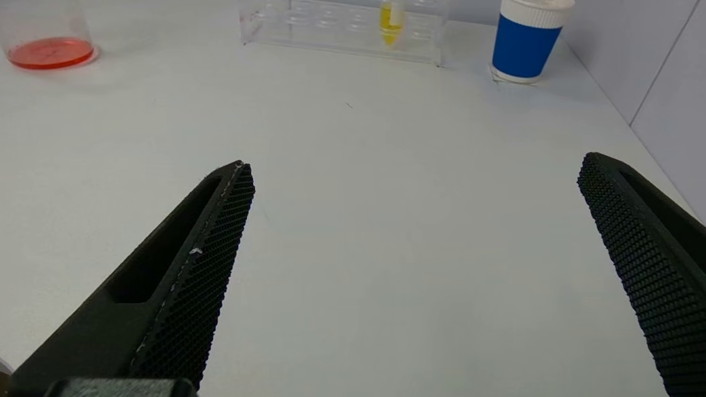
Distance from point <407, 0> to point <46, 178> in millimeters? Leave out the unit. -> 386
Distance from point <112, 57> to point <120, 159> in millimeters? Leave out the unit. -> 185
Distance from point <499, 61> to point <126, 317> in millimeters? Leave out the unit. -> 493
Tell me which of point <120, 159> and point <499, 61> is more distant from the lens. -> point <499, 61>
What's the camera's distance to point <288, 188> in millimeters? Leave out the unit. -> 323
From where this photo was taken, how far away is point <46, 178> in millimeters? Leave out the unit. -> 316
